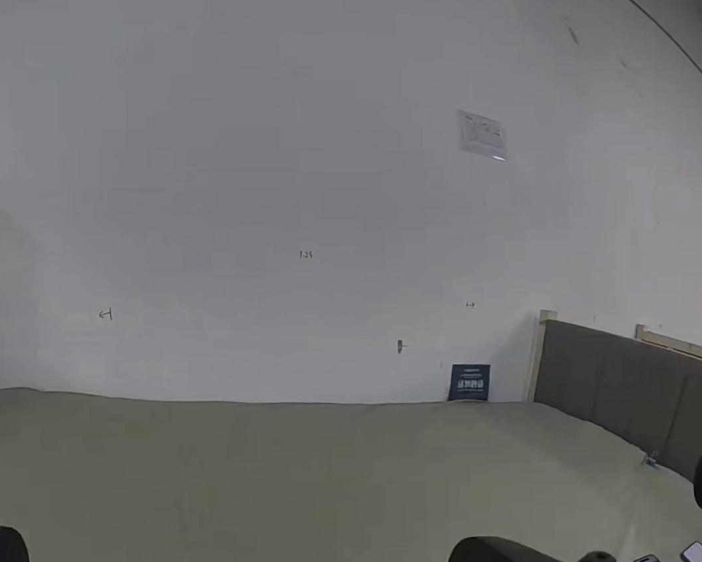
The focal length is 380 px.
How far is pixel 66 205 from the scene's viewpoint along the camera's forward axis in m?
0.97

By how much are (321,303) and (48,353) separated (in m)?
0.94

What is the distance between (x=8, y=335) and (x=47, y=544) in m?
0.97

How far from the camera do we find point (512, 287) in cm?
141.6

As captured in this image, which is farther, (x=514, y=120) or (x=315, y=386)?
(x=514, y=120)

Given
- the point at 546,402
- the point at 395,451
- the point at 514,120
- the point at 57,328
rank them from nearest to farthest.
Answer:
1. the point at 395,451
2. the point at 57,328
3. the point at 546,402
4. the point at 514,120

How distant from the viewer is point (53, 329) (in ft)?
3.11

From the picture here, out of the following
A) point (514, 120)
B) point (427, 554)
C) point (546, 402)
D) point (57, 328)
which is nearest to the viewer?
point (427, 554)

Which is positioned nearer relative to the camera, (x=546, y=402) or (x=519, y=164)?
(x=546, y=402)

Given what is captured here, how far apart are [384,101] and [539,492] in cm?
123.3

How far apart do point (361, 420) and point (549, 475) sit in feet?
1.74

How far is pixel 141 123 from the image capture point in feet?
3.40

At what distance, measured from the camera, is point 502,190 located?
1.40 m

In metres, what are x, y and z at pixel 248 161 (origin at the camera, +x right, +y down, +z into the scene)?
(-0.303, -0.387, 1.137)

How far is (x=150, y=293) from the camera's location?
104.8 centimetres

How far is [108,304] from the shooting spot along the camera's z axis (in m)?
1.01

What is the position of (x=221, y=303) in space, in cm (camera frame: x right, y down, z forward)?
(-39.7, 6.3, 111.3)

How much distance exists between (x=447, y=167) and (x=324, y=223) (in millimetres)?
514

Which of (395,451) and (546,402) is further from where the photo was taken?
(546,402)

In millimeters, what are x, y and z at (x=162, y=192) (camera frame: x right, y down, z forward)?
(-565, -300, 1060)

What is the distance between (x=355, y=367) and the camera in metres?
1.24

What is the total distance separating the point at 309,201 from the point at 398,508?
2.999 ft

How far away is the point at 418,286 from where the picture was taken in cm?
130.0
